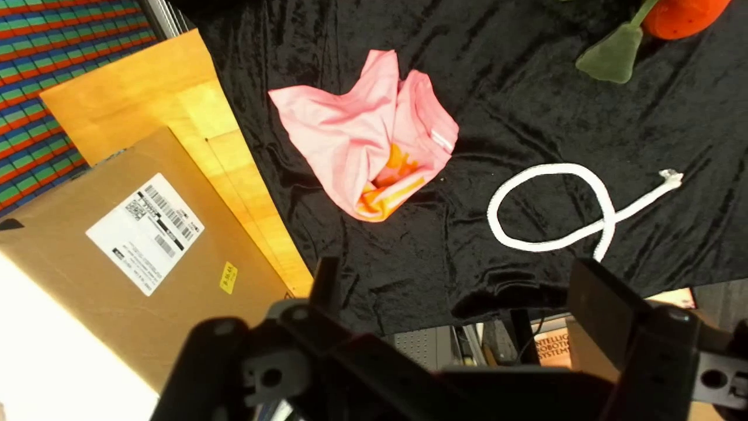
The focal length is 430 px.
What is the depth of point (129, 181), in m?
0.550
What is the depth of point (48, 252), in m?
0.423
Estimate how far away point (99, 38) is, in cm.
112.1
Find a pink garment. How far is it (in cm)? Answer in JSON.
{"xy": [372, 135], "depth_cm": 55.1}
